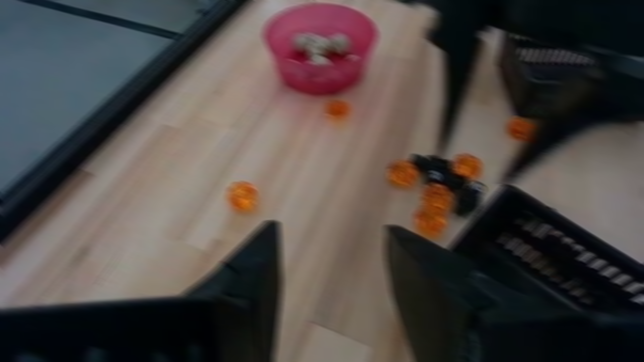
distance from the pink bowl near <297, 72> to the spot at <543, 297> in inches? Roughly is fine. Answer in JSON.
{"answer_in": 11}

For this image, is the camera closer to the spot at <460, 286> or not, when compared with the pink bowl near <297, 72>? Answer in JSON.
{"answer": true}

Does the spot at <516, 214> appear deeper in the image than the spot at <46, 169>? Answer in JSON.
{"answer": false}

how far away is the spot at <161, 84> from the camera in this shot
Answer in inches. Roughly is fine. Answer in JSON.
{"answer_in": 15}

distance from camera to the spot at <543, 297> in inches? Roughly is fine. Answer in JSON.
{"answer_in": 9}

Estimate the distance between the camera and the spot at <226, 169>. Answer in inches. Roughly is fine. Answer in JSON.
{"answer_in": 12}

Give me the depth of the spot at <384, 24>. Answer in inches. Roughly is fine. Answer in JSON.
{"answer_in": 18}

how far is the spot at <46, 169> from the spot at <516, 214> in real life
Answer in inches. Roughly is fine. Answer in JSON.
{"answer_in": 15}

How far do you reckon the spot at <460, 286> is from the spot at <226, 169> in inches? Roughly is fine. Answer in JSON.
{"answer_in": 11}

